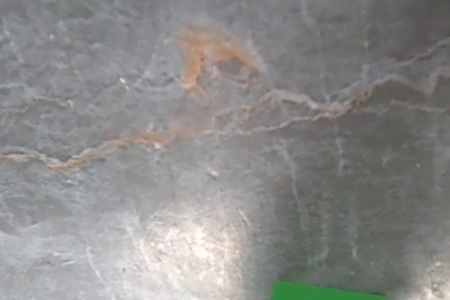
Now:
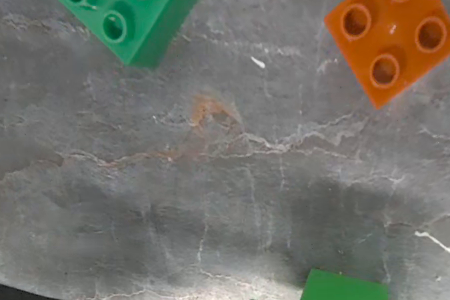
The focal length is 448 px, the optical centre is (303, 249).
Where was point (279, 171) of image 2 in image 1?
[334, 146]
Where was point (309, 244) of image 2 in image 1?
[386, 250]
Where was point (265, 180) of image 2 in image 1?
[312, 162]
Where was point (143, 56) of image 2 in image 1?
out of view
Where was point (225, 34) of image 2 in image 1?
out of view
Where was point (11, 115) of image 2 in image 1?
out of view
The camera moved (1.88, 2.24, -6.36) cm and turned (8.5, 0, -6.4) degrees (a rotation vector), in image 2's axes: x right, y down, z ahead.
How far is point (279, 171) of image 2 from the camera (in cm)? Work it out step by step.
Same point in image 1: (334, 146)
Lens distortion: small, but non-square pixels can throw off triangulation
Estimated depth ≈ 17.5 cm
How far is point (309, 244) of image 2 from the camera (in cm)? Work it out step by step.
Same point in image 1: (386, 250)
Lens distortion: small
Corrected for the turn = (386, 250) rotated by (-8.5, 0, 6.4) degrees = (383, 326)
Parallax in y = 326 − 244 = 82 px
Pixels from centre = 326 − 249 = 77 px
Depth = (focal length × move down − pixels from centre × move ahead) / parallax = (448 × 2.24 − 77 × (-6.36)) / 82 = (1003.52 − (-489.72)) / 82 = 1493.24 / 82 = 18.2 cm
